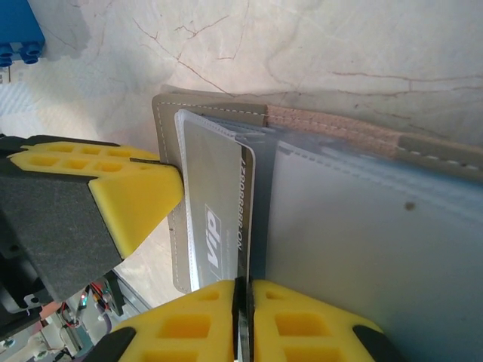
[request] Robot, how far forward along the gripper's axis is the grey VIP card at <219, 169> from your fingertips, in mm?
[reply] Still 24 millimetres.
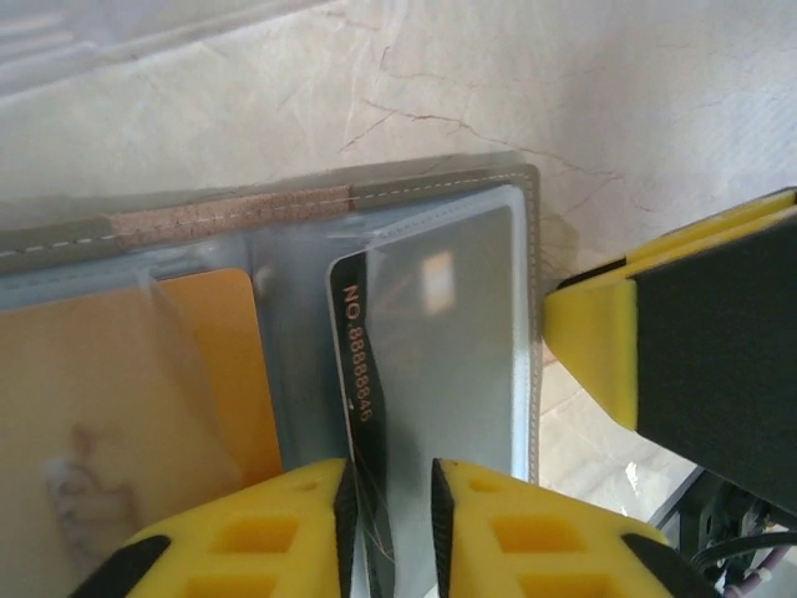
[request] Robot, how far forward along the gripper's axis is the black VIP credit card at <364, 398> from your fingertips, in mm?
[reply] Still 11 millimetres.
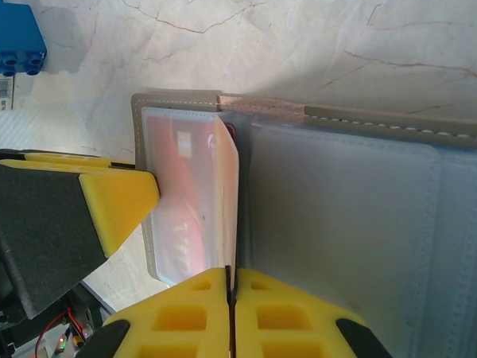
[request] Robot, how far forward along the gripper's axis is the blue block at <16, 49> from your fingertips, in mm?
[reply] Still 165 millimetres.
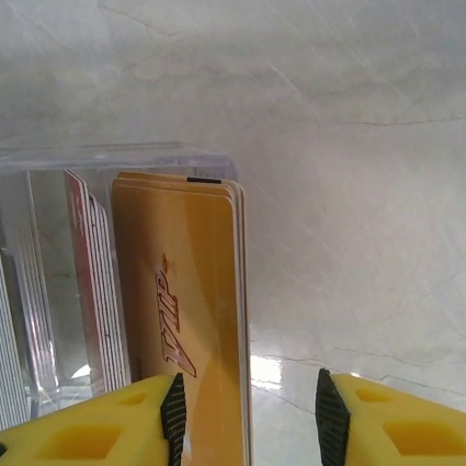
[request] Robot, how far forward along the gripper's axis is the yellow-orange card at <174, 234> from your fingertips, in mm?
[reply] Still 22 millimetres.
